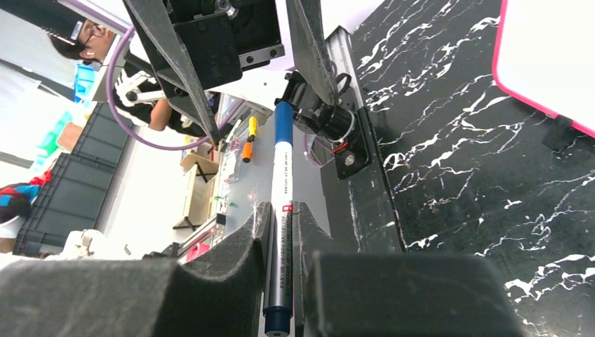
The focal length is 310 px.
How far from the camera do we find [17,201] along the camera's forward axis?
5.648ft

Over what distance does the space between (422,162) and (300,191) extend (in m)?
0.266

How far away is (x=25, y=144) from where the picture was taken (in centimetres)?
209.6

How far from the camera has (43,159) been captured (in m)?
2.017

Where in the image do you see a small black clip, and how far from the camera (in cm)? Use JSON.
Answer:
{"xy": [562, 134], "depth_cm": 29.9}

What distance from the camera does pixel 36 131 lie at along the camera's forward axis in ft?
7.134

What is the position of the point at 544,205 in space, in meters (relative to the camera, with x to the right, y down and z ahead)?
(0.240, 0.033, 0.294)

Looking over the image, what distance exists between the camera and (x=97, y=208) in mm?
1992

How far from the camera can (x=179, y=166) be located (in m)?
2.567

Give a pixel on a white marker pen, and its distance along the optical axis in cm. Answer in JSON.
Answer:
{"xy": [281, 182], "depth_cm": 14.7}

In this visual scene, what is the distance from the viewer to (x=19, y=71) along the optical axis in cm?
230.3

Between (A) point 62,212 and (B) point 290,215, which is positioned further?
(A) point 62,212

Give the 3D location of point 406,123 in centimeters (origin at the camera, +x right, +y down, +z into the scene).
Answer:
(16.7, -7.4, 46.6)

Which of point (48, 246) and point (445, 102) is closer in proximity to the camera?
point (445, 102)

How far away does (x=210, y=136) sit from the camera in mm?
180

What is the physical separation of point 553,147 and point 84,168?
2.440 metres

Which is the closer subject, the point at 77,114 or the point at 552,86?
the point at 552,86

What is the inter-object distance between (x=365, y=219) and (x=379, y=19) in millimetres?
421

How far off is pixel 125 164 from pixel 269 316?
2508 millimetres
